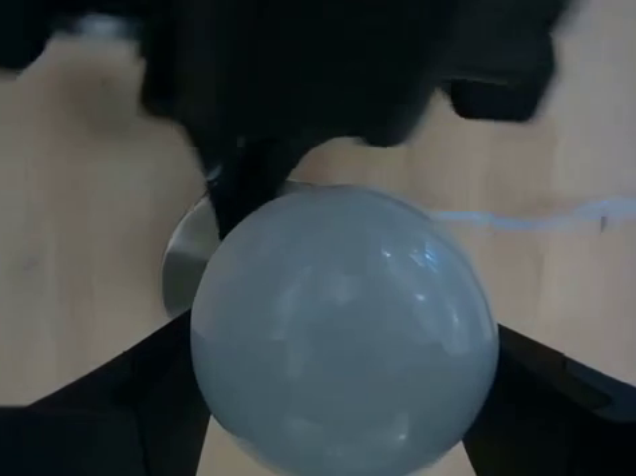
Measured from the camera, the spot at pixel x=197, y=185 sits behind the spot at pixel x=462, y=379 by 6 in.
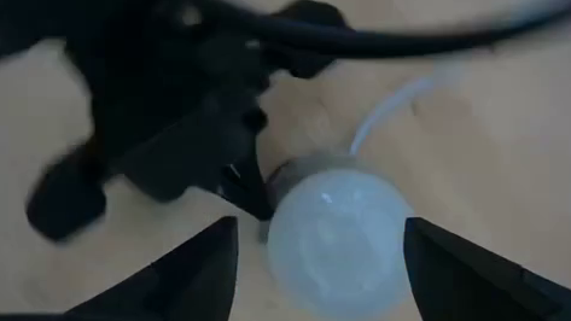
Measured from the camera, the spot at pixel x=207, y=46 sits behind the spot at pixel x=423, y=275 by 2 in.
